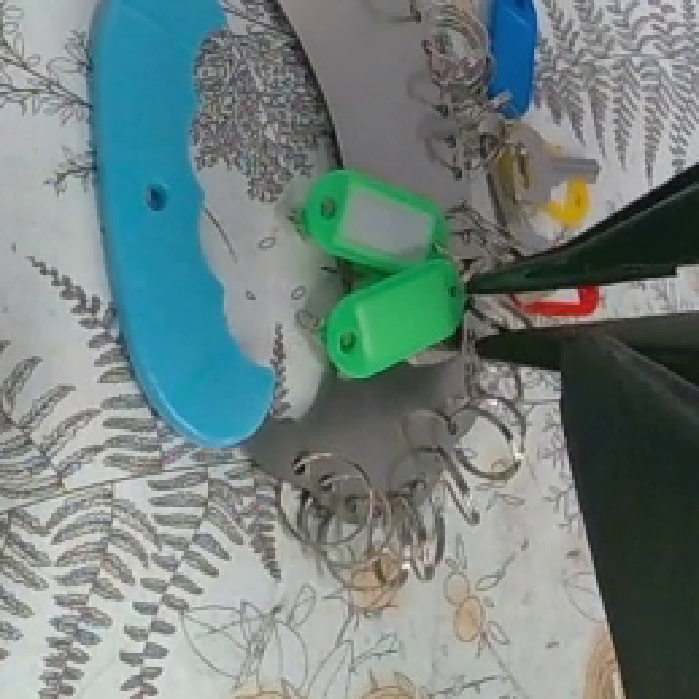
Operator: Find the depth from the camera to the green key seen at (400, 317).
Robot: 27.8 centimeters
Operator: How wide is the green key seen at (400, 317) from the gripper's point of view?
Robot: 2.2 centimeters
